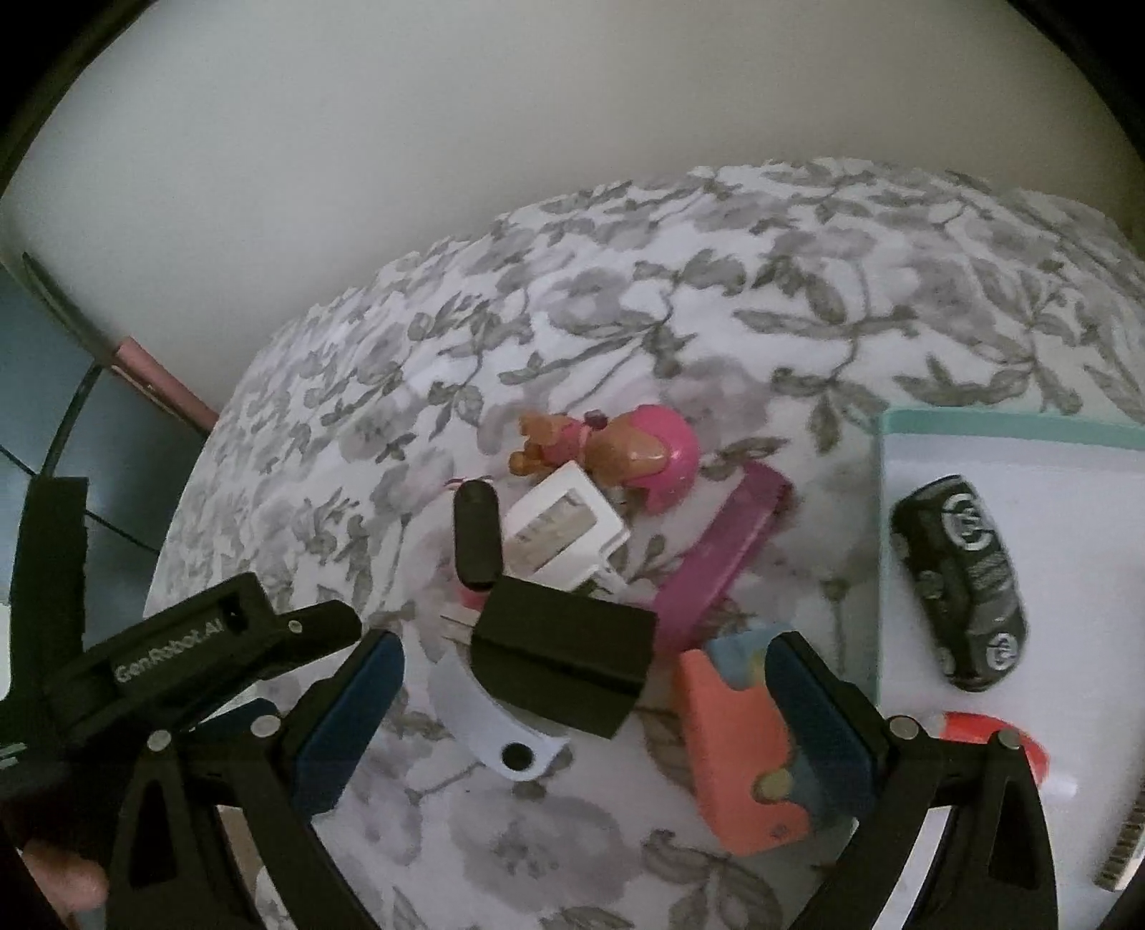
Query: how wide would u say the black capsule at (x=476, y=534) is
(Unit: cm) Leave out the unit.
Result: 1.7
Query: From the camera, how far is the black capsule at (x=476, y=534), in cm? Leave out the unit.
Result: 15.0
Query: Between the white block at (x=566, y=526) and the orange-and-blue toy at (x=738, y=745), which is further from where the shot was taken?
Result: white block
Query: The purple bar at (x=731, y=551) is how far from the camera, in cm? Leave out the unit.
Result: 14.6
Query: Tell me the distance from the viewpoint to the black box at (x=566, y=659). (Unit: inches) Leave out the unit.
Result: 4.5
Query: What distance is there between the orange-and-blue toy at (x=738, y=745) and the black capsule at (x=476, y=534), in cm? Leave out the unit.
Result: 10.9
